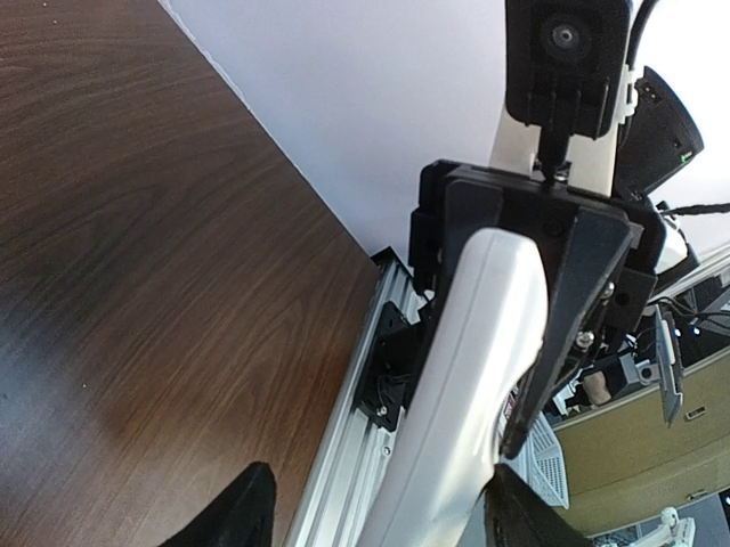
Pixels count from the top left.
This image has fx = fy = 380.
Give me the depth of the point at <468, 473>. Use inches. 2.8 in
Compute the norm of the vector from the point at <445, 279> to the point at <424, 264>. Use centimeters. 6.5 cm
